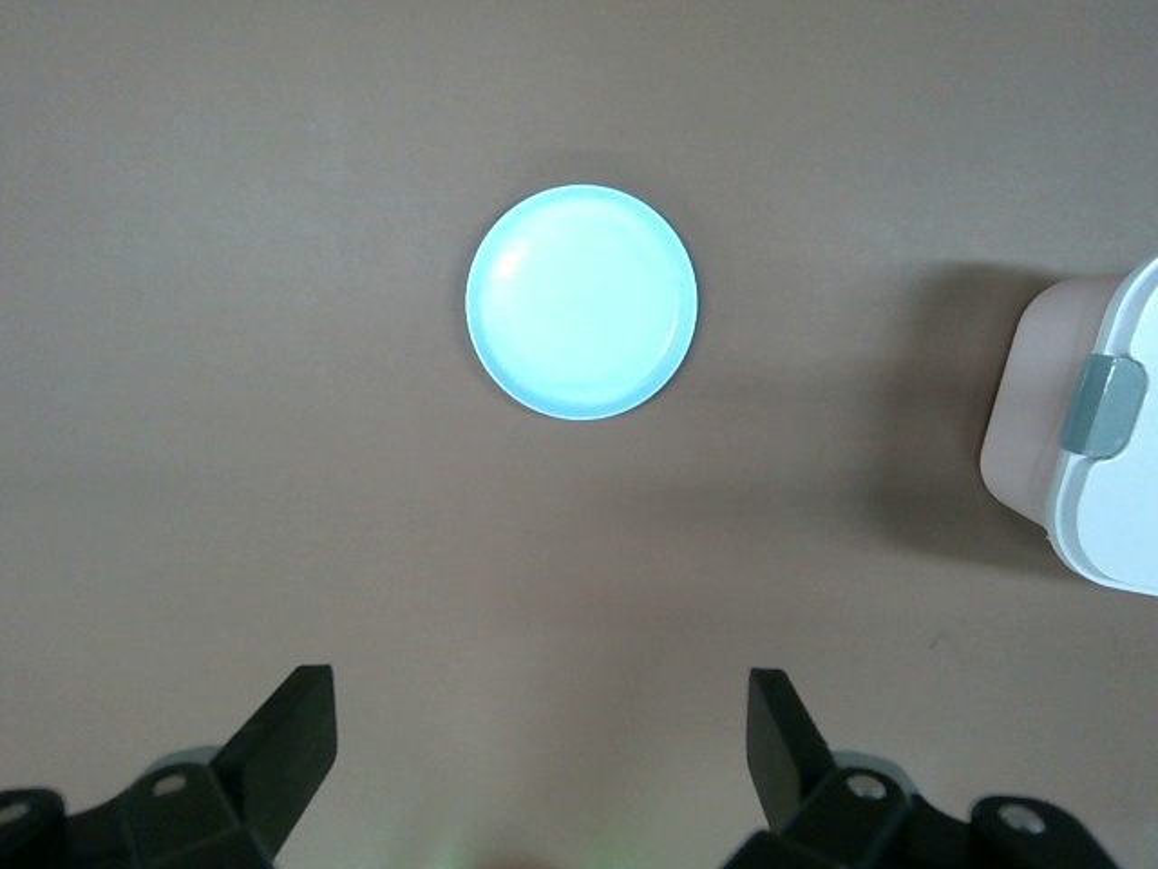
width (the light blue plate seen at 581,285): 0.184 m
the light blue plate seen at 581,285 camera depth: 0.572 m
